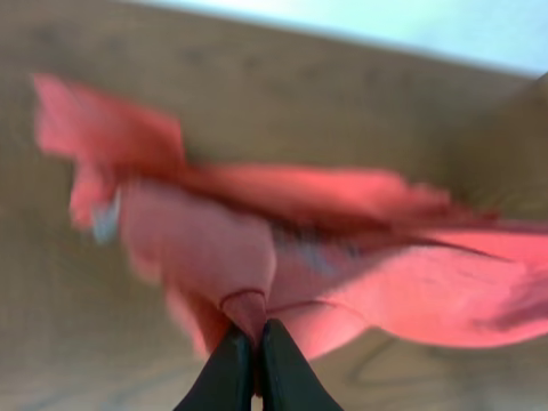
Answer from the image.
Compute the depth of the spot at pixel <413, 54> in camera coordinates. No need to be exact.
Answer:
approx. 772 millimetres
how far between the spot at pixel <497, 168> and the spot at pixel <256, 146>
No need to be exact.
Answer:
approx. 509 millimetres
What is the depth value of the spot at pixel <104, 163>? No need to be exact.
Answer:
approx. 437 millimetres
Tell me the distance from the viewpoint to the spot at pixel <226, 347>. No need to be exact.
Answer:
approx. 74 millimetres
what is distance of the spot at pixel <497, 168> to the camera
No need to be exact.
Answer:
approx. 747 millimetres
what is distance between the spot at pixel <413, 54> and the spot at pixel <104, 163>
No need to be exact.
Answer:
approx. 649 millimetres
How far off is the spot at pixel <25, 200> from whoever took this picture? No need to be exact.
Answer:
approx. 399 millimetres
